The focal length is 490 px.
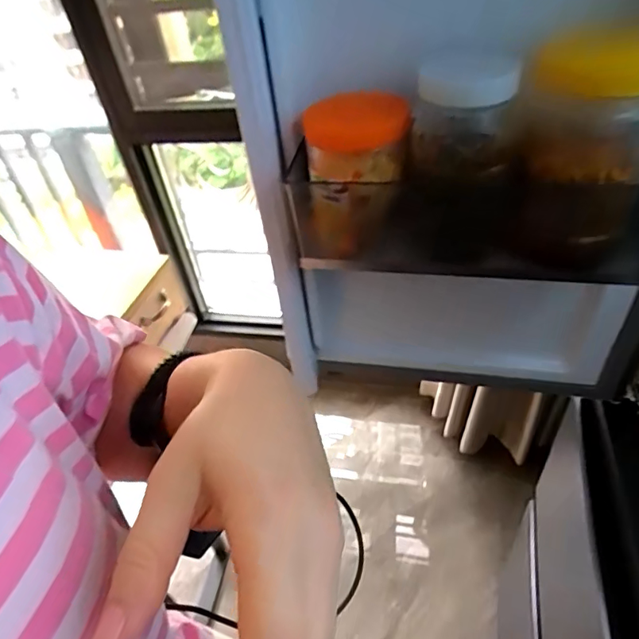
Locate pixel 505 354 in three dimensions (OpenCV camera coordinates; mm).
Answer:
(232, 44, 616)

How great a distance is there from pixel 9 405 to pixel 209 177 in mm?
1442

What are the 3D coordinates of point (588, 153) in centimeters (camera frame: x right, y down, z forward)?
(19.0, -11.7, 34.9)

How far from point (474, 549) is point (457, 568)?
0.241ft

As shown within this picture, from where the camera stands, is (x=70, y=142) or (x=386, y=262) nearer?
(x=386, y=262)

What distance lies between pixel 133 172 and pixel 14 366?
50.58 inches

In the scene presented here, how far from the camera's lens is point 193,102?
122.7 centimetres

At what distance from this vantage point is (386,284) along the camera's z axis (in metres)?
0.460

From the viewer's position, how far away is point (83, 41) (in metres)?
1.117

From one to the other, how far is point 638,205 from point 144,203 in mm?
1311

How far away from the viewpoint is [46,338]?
0.230m

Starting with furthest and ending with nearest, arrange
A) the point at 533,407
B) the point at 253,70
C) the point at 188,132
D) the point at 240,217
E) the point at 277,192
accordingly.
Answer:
1. the point at 240,217
2. the point at 533,407
3. the point at 188,132
4. the point at 277,192
5. the point at 253,70

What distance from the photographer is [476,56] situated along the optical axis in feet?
1.181

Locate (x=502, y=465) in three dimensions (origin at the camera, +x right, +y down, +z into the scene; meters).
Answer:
(0.548, 0.436, 1.478)

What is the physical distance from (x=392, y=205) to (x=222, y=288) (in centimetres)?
153.2

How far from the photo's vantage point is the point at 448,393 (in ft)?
5.315

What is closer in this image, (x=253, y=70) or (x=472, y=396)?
(x=253, y=70)

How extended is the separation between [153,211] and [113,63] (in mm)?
406

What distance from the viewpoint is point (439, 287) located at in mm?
453

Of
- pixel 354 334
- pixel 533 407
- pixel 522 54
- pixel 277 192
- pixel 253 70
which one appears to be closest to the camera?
pixel 522 54

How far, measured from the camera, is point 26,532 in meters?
0.172

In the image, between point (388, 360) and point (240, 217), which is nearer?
point (388, 360)

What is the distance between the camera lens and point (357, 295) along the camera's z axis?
52.1 cm
